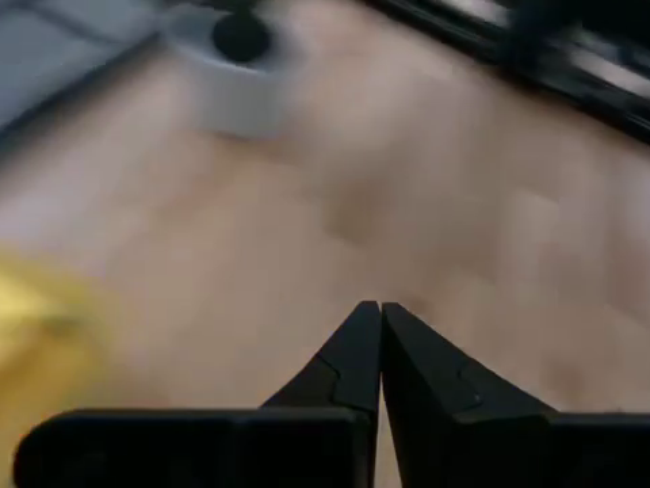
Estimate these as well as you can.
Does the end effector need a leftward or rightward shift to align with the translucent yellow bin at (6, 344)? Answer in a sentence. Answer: The translucent yellow bin at (6, 344) is positioned to the gripper's left.
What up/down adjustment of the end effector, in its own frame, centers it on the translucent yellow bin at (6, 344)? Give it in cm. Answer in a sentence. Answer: For the arm to point straight at the translucent yellow bin at (6, 344), its up/down shift in the gripper's own frame is 5.9 centimeters down.
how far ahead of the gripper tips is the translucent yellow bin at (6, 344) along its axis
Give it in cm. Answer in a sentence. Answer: The along-axis distance from the fingertips to the translucent yellow bin at (6, 344) works out to 8.3 centimeters.
